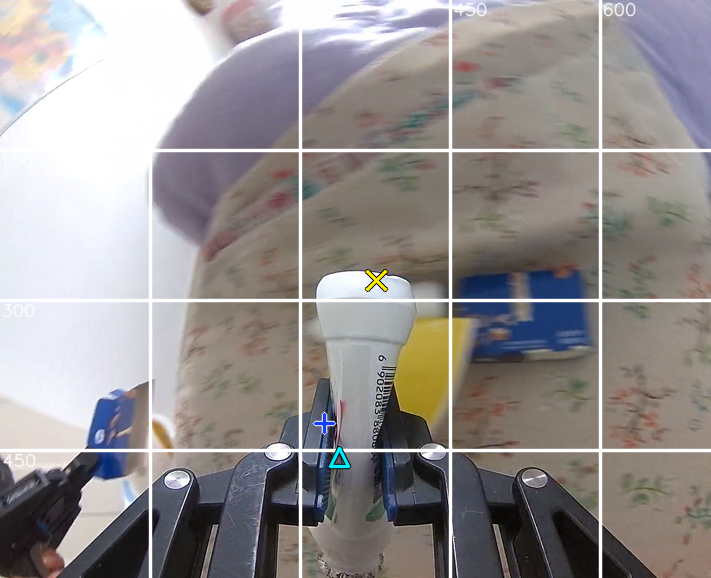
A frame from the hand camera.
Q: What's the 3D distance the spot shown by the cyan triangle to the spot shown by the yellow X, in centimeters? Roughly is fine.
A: 6 centimetres
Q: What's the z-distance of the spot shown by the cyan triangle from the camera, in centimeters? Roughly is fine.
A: 9 centimetres
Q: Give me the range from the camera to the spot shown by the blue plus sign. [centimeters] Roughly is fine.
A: 9 centimetres
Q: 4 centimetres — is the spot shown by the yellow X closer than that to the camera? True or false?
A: False
